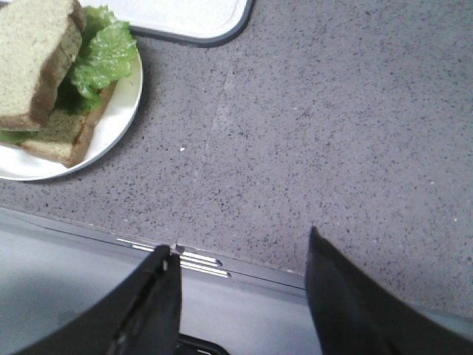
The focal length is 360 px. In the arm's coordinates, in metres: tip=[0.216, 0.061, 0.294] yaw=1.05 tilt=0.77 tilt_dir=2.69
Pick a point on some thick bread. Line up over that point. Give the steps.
Thick bread: at (40, 29)
Spot straight below the gripper: (259, 303)
Gap right in the image: about -0.172 m
Gap up in the image: about 0.214 m
Image right, in the arm's axes = (cos(yaw), sin(yaw)) = (cos(1.05), sin(1.05)) = (0.498, 0.867)
Image up, in the arm's axes = (-sin(yaw), cos(yaw)) = (-0.867, 0.498)
Move = gap right * image right + gap up * image up = -0.172 * (0.498, 0.867) + 0.214 * (-0.867, 0.498) = (-0.271, -0.043) m
Target = tip + move = (0.216, 0.061) + (-0.271, -0.043) = (-0.055, 0.018) m
Length of the move = sqrt((-0.271)^2 + (-0.043)^2) = 0.274 m
Lined up to begin with (within 0.02 m)? 0.274 >= 0.02, so no
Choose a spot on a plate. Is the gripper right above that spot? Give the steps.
Plate: at (18, 166)
Spot straight below the gripper: (259, 303)
Gap right in the image: about -0.210 m
Gap up in the image: about 0.119 m
Image right, in the arm's axes = (cos(yaw), sin(yaw)) = (cos(1.05), sin(1.05)) = (0.498, 0.867)
Image up, in the arm's axes = (-sin(yaw), cos(yaw)) = (-0.867, 0.498)
Move = gap right * image right + gap up * image up = -0.210 * (0.498, 0.867) + 0.119 * (-0.867, 0.498) = (-0.208, -0.123) m
Target = tip + move = (0.216, 0.061) + (-0.208, -0.123) = (0.008, -0.062) m
Length of the move = sqrt((-0.208)^2 + (-0.123)^2) = 0.242 m
Lined up (within 0.02 m)? 0.242 >= 0.02, so no
